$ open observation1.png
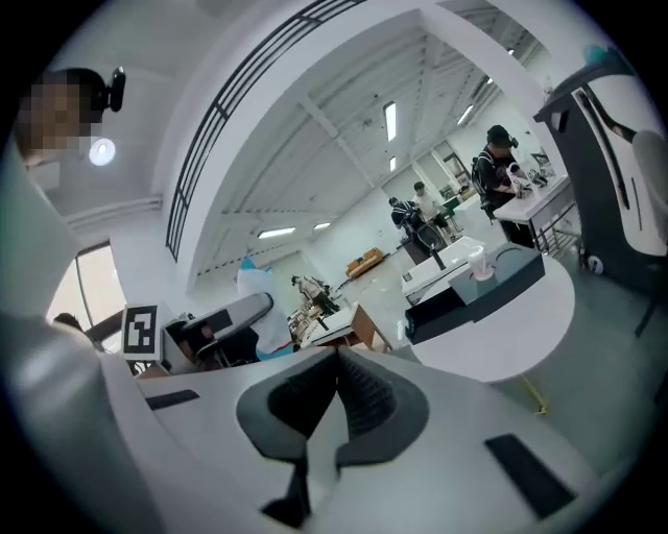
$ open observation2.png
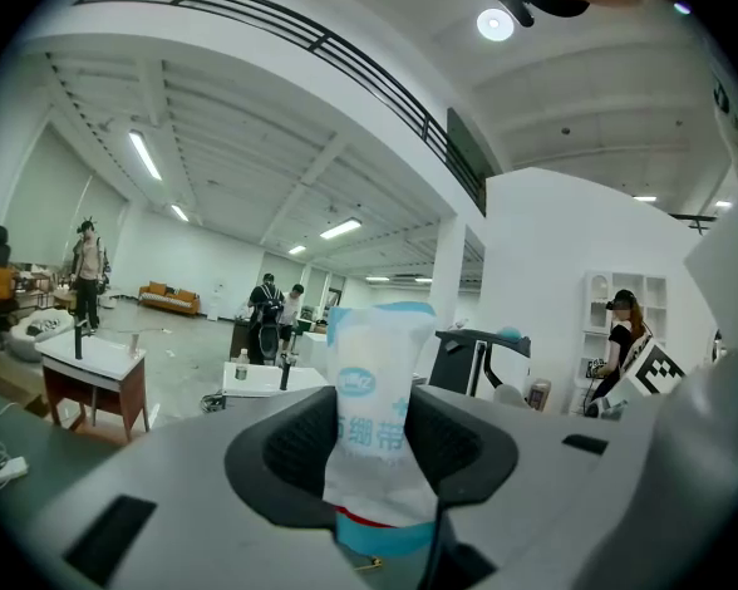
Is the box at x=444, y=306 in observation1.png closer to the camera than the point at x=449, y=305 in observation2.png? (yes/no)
yes
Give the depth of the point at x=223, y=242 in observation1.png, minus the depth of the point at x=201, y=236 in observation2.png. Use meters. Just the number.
-1.49
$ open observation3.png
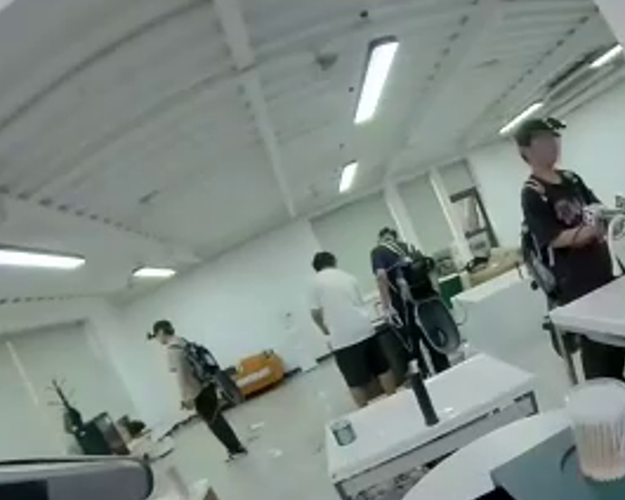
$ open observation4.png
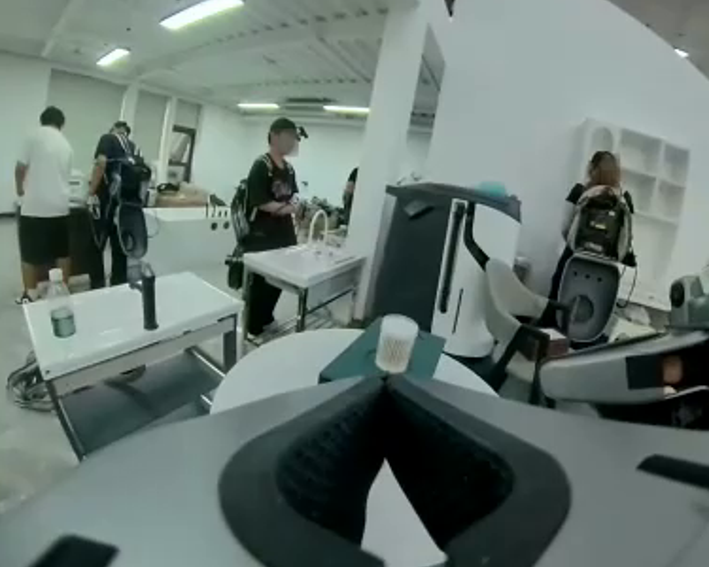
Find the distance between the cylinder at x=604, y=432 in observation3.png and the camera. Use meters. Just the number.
0.22
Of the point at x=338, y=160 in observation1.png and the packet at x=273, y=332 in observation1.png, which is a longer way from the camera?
point at x=338, y=160 in observation1.png
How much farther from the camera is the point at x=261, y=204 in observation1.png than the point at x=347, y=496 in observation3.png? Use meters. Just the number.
1.86
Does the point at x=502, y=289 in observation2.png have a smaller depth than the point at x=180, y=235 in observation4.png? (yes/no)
yes
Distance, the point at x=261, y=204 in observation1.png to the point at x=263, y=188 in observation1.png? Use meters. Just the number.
0.46
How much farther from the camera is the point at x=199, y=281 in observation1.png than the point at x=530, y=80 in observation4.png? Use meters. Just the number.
1.12
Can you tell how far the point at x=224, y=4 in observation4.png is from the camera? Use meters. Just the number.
1.64
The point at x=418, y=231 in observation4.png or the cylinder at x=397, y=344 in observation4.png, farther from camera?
point at x=418, y=231 in observation4.png
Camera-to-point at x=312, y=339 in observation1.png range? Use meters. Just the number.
1.75
